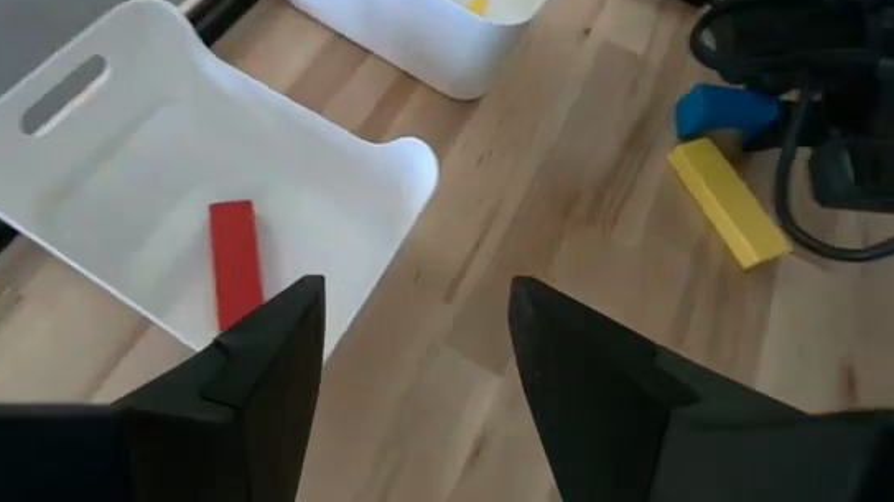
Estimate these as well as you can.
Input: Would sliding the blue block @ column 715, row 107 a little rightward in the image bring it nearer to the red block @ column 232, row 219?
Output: no
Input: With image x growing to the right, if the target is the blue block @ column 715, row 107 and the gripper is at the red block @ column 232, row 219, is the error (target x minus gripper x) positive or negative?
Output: positive
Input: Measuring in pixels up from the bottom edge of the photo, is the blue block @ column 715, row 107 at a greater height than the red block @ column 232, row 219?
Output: yes
